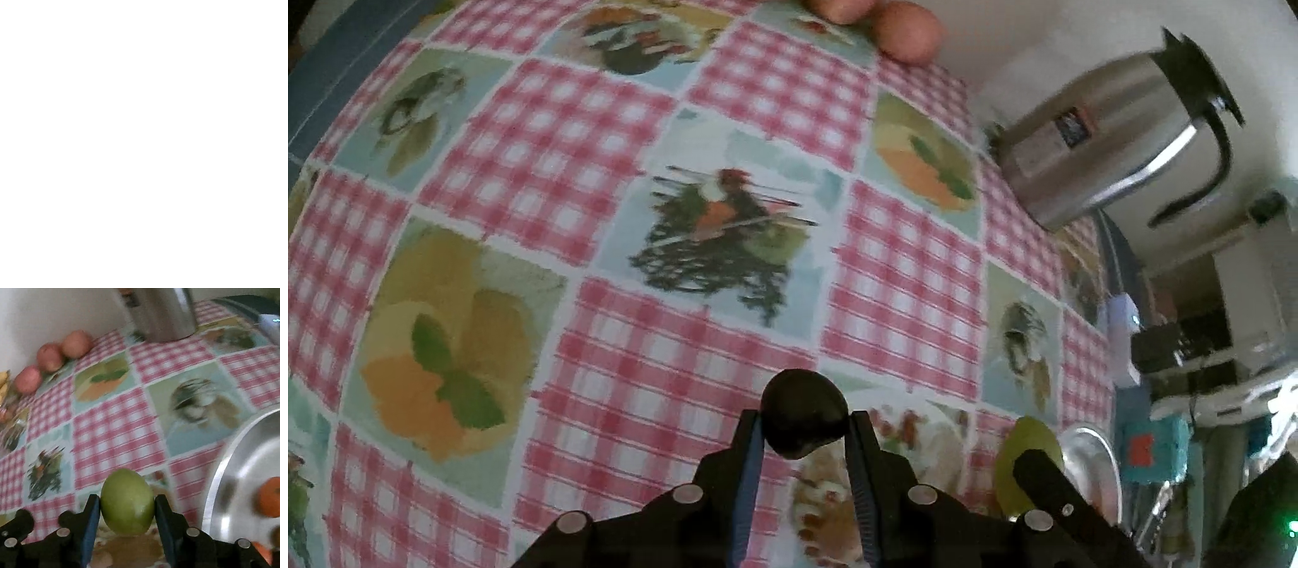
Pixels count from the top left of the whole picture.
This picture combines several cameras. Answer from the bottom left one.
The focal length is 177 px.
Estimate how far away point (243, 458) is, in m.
0.140
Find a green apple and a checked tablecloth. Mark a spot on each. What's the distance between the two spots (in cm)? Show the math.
Green apple: at (128, 504), depth ≈ 10.5 cm
Checked tablecloth: at (118, 429), depth ≈ 22.8 cm
Gap in the image plane ≈ 6.4 cm
Depth gap = 22.8 - 10.5 = 12.3 cm
Straight-line distance = √(gap in the image plane² + depth gap²) = √(6.4² + 12.3²) = 13.9 cm
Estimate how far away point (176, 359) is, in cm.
23.5
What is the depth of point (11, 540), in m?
0.066
